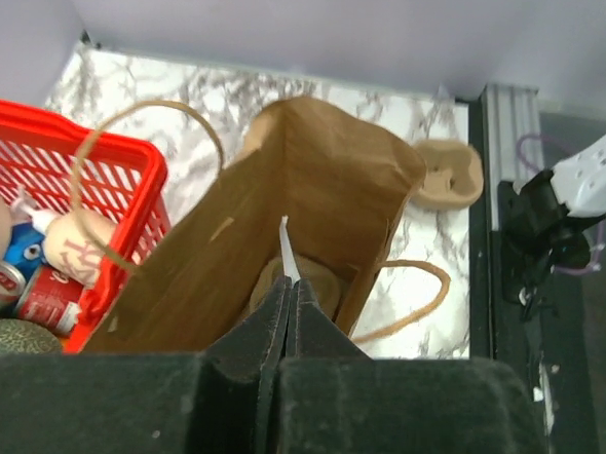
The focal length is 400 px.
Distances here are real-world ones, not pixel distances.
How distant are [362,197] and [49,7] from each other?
0.653 meters

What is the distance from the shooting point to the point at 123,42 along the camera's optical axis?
30.34 inches

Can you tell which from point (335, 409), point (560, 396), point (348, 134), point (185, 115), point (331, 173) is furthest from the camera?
point (185, 115)

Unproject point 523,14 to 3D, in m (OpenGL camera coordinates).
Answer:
(0.328, 0.315, -0.593)

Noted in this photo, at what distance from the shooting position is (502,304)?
21.72 inches

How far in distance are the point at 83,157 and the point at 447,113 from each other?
0.571m

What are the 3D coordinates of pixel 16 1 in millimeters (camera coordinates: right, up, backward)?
(-423, 333, -607)

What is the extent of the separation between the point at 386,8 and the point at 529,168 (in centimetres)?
34.2

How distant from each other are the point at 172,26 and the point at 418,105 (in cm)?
45.7

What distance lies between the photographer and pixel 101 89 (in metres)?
0.694

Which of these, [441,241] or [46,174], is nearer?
[46,174]

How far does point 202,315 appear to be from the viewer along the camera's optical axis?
1.186ft

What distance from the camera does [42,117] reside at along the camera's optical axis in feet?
1.203

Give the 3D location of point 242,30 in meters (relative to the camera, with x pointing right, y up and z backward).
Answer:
(-0.103, 0.339, -0.700)

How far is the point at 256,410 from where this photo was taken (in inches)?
2.07

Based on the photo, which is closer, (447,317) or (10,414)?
(10,414)

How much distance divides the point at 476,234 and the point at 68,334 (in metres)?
0.557

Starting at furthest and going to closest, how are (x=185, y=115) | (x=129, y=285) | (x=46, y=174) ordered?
(x=185, y=115), (x=46, y=174), (x=129, y=285)

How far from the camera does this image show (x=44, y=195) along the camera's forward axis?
480 millimetres

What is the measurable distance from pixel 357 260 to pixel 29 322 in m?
0.359

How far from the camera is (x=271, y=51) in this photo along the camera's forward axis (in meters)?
0.730

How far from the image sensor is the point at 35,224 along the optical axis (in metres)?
0.470

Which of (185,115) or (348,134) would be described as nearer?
(348,134)
